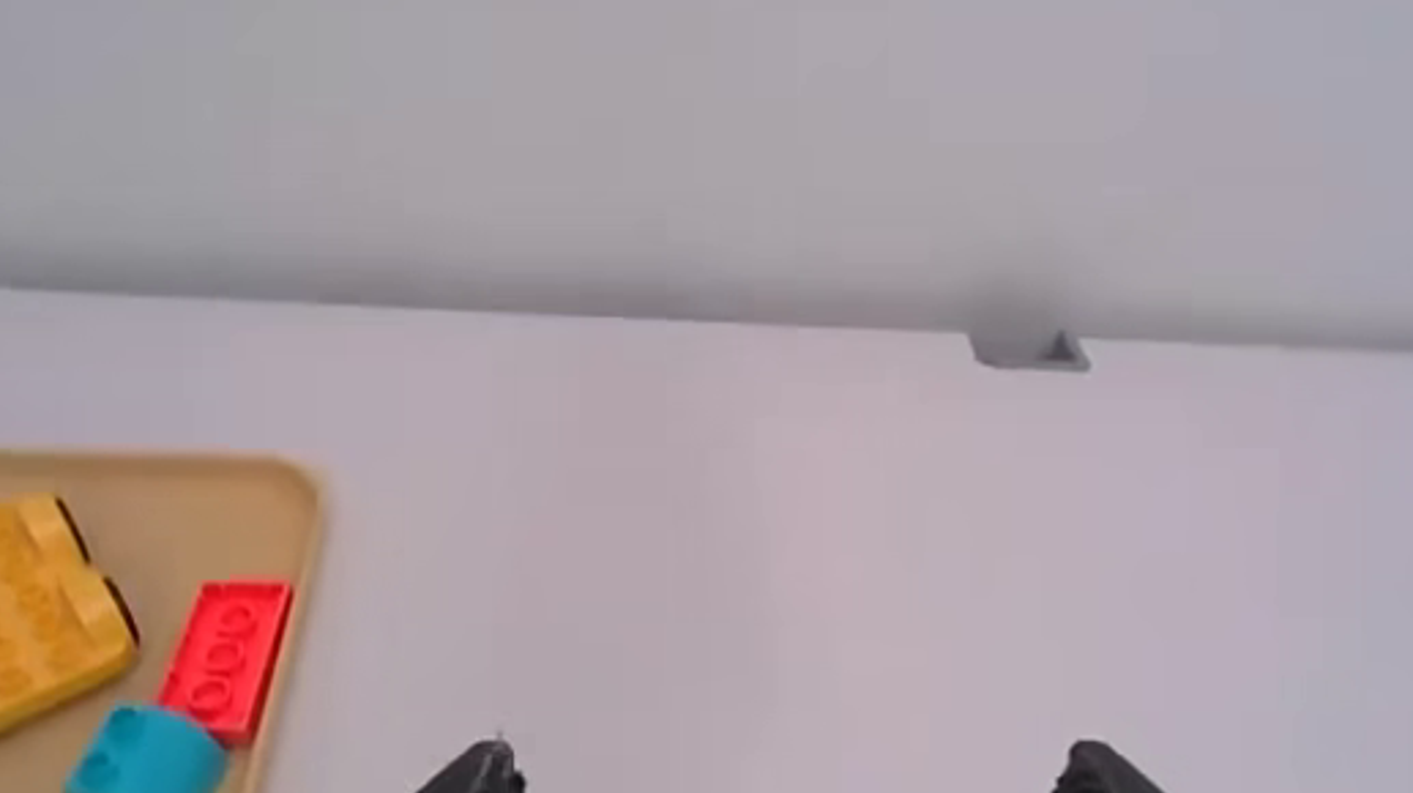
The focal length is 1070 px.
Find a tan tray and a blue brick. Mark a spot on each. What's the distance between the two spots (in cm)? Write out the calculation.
Tan tray: at (173, 526), depth ≈ 43.0 cm
Blue brick: at (148, 767), depth ≈ 32.9 cm
Gap across the image ≈ 8.1 cm
Depth gap = 43.0 - 32.9 = 10.1 cm
Straight-line distance = √(gap across the image² + depth gap²) = √(8.1² + 10.1²) = 12.9 cm
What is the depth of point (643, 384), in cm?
53.3
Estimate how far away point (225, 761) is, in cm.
35.6
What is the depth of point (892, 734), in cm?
40.3
